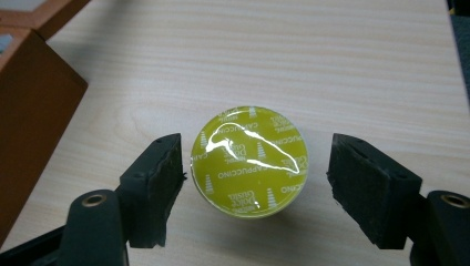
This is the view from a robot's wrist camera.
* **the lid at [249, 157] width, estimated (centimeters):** 4
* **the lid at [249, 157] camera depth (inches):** 4
